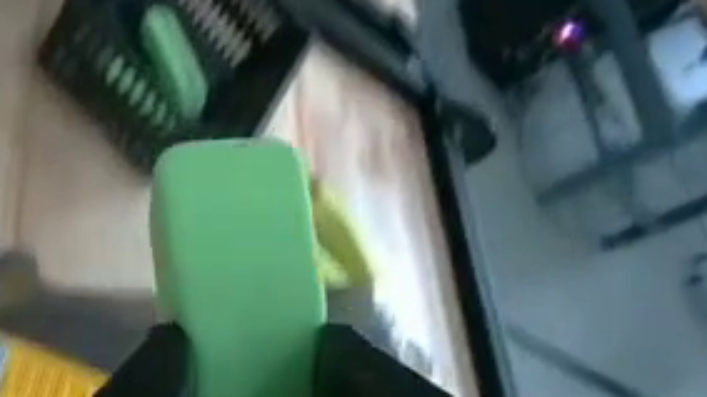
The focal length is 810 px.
Comparing the spot at pixel 503,188 and the spot at pixel 460,363, the smaller distance from the camera belongs to the spot at pixel 460,363.
In this image, the depth of the spot at pixel 603,118 is roughly 12 feet.
From where the picture was taken, the spot at pixel 643,373 is about 12 feet away.
In this image, the depth of the spot at pixel 510,228 is roughly 10 feet.
Measured point to point, the spot at pixel 643,373 and the spot at pixel 211,360 are 12 feet apart.
